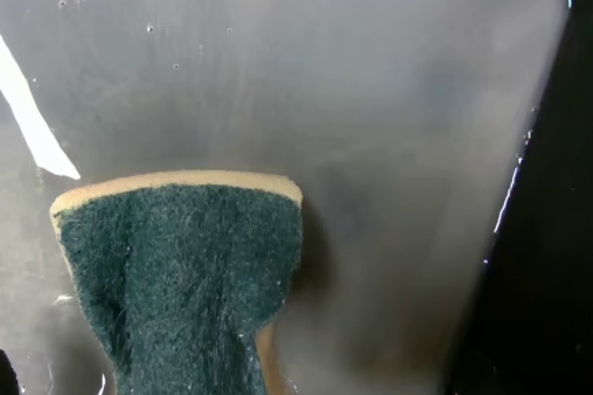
Robot, is the sponge at (x=179, y=238) under 1.8 inches from your finger tips? Yes.
